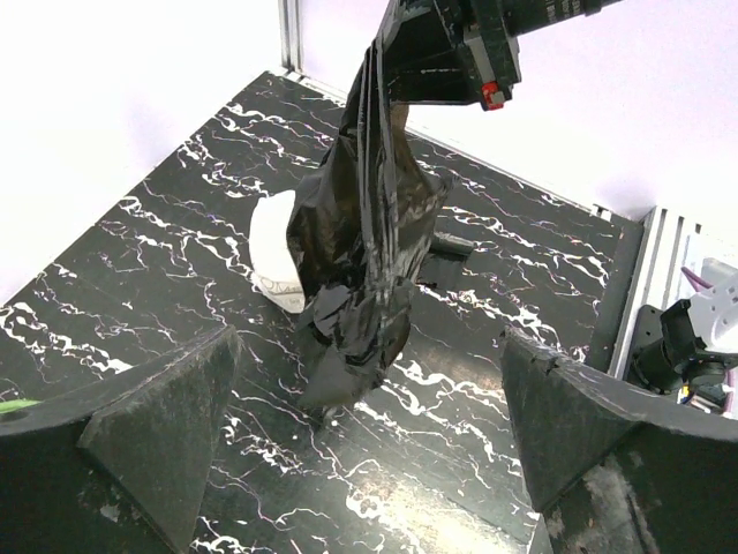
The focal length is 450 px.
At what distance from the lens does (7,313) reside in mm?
569

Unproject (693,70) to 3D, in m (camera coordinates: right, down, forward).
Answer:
(0.436, -0.284, 0.601)

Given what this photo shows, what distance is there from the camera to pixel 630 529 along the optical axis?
0.07 m

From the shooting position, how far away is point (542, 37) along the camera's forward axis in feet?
2.15

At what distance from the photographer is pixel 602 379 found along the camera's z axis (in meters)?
0.10

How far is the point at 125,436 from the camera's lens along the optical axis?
0.08 m

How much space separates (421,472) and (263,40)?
764mm

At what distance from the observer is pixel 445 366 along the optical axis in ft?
1.94

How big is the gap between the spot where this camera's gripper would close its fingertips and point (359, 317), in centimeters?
14.9

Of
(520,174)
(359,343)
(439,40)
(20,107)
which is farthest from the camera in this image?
(520,174)

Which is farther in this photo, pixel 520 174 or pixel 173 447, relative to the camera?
pixel 520 174

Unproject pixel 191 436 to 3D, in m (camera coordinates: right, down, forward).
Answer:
(-0.045, 0.039, 0.113)

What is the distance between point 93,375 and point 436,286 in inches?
18.00

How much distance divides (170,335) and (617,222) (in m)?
0.73

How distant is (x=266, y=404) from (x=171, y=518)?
1.510ft

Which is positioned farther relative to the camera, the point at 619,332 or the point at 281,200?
the point at 619,332

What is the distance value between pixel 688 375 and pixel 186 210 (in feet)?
2.31

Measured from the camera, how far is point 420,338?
1.997 ft

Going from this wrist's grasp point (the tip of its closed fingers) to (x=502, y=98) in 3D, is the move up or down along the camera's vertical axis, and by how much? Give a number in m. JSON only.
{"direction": "up", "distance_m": 0.114}

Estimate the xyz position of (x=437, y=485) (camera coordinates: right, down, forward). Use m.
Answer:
(0.078, 0.236, 0.519)

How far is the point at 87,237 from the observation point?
0.64 m

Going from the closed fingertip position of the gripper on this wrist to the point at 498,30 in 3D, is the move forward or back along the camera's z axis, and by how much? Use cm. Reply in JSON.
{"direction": "forward", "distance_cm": 4.7}

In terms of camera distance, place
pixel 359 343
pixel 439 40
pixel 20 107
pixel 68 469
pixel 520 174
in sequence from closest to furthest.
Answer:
pixel 68 469
pixel 439 40
pixel 359 343
pixel 20 107
pixel 520 174

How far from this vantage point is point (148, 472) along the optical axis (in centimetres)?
9.1

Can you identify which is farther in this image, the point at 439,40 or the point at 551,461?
the point at 439,40

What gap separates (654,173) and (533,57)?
0.28 metres

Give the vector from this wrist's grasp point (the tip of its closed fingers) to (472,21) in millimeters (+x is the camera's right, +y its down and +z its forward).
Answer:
(49, -139, 57)
